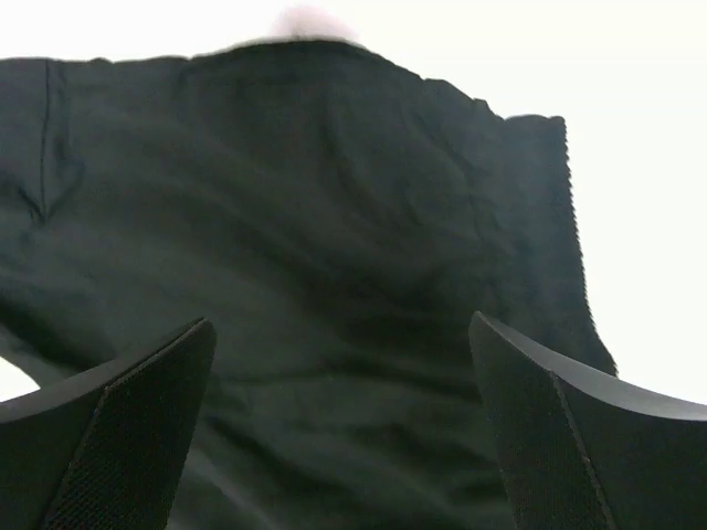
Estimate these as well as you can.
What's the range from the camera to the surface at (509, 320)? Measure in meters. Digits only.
0.221
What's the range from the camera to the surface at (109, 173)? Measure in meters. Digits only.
0.283
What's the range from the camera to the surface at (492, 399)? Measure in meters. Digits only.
0.124
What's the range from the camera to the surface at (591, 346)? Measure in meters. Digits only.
0.215
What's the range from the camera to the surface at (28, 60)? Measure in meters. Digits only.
0.280
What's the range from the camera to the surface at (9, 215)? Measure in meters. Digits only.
0.301
